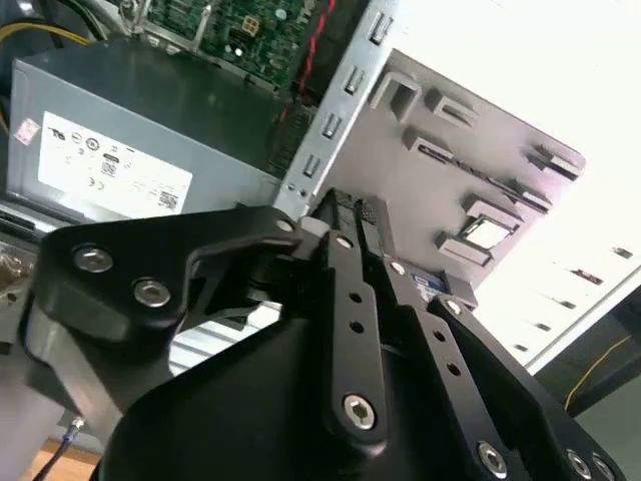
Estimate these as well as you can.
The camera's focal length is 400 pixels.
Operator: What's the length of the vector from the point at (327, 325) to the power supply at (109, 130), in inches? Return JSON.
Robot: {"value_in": 6.9}
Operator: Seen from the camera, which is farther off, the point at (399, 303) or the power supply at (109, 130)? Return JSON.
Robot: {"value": "power supply at (109, 130)"}
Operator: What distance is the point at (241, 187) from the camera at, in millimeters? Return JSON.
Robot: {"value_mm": 214}
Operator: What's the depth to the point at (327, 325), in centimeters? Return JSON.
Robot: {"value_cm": 8.4}
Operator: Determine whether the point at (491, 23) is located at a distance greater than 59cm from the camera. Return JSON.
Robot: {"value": false}
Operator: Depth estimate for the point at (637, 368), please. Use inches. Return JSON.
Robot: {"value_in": 67.2}
